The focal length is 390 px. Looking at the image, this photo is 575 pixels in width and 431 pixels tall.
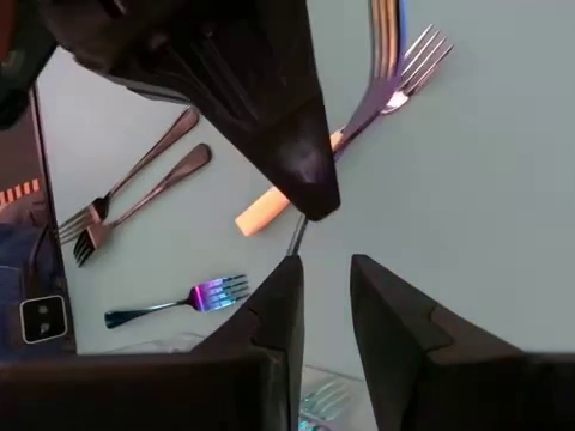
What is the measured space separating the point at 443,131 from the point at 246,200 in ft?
0.527

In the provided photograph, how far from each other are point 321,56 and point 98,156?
25.1cm

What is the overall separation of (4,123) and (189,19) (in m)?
0.079

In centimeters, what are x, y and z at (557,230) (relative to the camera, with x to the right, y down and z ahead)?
(16.4, 0.9, 23.6)

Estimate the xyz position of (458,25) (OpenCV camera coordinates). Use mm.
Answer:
(114, -127, 260)

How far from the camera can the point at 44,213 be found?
431 millimetres

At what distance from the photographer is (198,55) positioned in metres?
0.097

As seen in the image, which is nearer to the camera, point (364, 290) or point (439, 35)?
point (364, 290)

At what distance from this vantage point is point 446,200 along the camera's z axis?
262 millimetres

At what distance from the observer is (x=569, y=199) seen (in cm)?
23.4

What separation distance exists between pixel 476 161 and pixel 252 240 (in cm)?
17.7

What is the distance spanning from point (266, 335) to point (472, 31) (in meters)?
0.270

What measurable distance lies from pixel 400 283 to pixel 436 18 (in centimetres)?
24.6

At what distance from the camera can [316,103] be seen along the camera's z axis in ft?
0.349

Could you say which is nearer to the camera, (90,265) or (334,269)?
(334,269)

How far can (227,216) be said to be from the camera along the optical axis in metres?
0.335

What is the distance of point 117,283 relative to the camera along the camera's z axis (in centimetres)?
38.7

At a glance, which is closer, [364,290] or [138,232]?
[364,290]

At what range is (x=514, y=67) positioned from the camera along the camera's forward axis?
0.246 metres

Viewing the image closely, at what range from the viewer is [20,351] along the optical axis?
382mm

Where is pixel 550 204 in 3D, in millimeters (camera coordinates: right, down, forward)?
(161, -7, 237)

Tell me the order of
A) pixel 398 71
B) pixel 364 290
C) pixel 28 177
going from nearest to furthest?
1. pixel 364 290
2. pixel 398 71
3. pixel 28 177

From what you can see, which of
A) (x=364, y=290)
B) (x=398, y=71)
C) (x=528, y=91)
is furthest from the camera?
(x=398, y=71)
